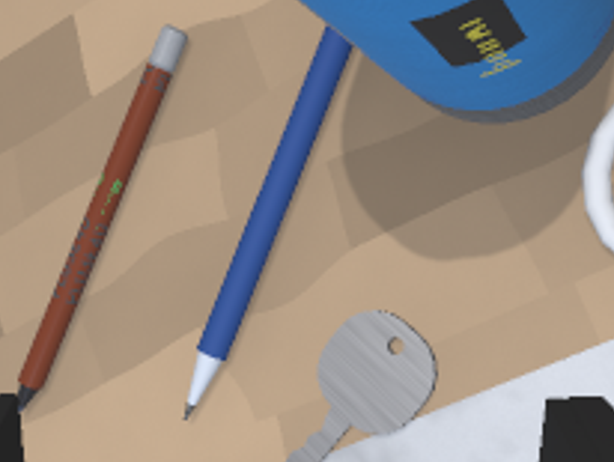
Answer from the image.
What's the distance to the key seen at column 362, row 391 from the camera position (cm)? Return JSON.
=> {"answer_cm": 22.2}
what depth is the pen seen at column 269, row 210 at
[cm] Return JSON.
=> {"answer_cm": 23.0}
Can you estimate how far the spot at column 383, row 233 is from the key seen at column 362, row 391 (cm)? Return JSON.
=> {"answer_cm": 3.7}
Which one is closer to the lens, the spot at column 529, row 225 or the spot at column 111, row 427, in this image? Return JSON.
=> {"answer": "spot at column 529, row 225"}
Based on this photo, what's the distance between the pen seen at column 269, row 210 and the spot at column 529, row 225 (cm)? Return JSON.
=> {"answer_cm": 6.0}
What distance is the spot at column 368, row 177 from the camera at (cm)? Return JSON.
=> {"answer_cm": 22.9}
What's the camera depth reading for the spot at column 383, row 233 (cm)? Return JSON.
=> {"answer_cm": 22.6}
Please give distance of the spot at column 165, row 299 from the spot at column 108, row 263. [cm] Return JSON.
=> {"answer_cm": 2.0}
